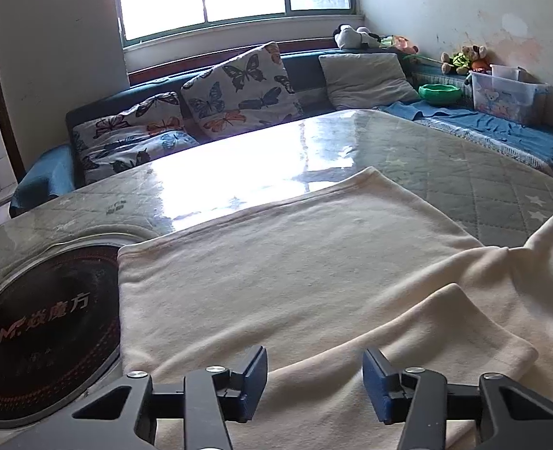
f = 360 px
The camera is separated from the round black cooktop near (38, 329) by 269 mm.
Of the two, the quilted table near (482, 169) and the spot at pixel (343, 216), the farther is the quilted table near (482, 169).
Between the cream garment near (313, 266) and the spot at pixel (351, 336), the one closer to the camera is the spot at pixel (351, 336).
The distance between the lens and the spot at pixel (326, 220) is 332 mm.
